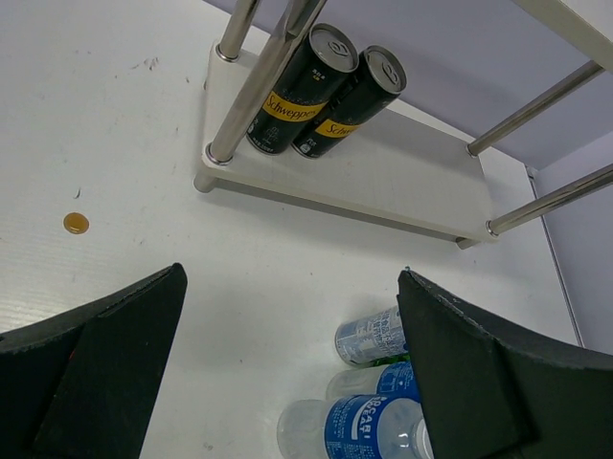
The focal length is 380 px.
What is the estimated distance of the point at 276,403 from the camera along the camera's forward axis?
0.398m

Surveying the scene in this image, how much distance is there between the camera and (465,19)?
60.1 cm

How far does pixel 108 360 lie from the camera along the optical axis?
0.305ft

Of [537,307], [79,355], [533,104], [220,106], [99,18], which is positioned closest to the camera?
[79,355]

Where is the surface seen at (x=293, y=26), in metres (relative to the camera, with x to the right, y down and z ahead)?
(-0.008, -0.145, 0.262)

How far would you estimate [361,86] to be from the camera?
36.0 cm

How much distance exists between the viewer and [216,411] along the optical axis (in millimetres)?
367

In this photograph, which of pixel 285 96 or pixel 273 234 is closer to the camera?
pixel 285 96

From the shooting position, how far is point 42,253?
13.62 inches

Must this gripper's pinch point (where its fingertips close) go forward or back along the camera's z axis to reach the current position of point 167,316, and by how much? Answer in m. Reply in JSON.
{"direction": "back", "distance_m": 0.018}

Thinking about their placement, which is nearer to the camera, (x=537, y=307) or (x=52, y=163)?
(x=52, y=163)

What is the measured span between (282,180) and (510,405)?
0.383 m

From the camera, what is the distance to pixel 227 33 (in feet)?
1.456

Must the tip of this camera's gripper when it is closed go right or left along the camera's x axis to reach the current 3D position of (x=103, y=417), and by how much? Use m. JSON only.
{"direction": "left", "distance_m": 0.044}

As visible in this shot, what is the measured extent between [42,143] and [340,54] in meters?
0.314

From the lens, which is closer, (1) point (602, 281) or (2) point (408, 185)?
(2) point (408, 185)

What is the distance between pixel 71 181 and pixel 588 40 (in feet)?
1.542

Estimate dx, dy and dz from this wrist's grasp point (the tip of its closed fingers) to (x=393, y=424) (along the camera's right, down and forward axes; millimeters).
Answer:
(68, 118, 113)

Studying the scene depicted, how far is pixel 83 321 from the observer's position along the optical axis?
0.088m

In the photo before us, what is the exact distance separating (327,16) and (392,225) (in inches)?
13.87

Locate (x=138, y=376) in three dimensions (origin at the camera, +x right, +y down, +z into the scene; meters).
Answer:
(-0.049, 0.042, 0.109)

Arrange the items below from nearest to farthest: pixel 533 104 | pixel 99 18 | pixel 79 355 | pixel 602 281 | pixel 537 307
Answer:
pixel 79 355
pixel 99 18
pixel 533 104
pixel 537 307
pixel 602 281

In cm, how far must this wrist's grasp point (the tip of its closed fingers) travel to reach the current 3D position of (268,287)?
30.4

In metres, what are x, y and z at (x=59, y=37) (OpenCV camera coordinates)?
(-0.289, -0.229, 0.437)

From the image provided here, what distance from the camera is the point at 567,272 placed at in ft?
2.780

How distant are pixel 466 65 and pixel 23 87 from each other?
26.69 inches

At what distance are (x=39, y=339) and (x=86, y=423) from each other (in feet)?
0.077
